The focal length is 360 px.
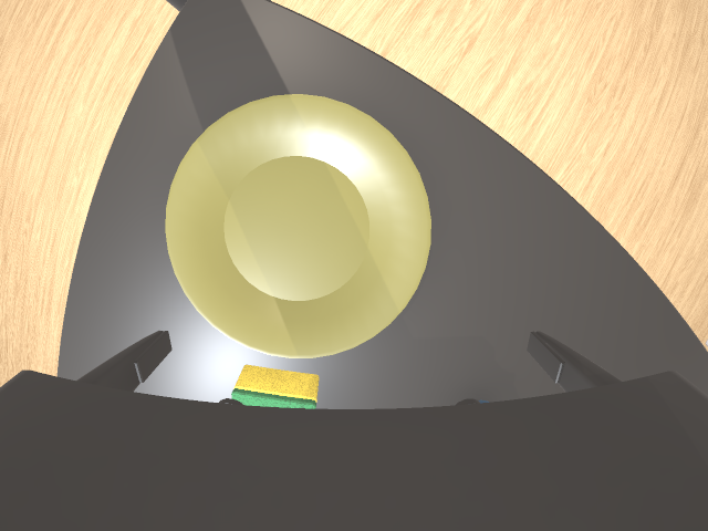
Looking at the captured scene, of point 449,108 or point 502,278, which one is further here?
point 502,278

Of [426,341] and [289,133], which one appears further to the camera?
[426,341]

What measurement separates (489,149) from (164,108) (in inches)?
9.19

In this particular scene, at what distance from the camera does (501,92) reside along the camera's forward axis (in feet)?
3.25

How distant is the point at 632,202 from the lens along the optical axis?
1.09 m

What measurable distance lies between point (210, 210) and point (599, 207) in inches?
52.51

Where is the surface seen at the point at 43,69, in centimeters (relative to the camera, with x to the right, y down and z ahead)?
(-121.2, -76.7, 88.3)

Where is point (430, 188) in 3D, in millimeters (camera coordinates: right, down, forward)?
(53, -53, 239)

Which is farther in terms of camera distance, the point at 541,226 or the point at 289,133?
the point at 541,226

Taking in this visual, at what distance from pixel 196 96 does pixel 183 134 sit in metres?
0.03

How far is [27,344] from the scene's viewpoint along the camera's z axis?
120.7 cm

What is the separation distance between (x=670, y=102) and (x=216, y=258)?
5.682 ft

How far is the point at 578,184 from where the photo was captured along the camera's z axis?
3.528ft

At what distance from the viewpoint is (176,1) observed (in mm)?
228

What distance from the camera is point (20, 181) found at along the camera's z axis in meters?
1.00

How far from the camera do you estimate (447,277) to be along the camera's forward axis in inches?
10.12

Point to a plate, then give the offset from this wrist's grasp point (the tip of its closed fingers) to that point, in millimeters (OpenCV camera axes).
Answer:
(298, 226), offset (-36, -49, 140)

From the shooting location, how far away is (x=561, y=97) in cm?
99.1
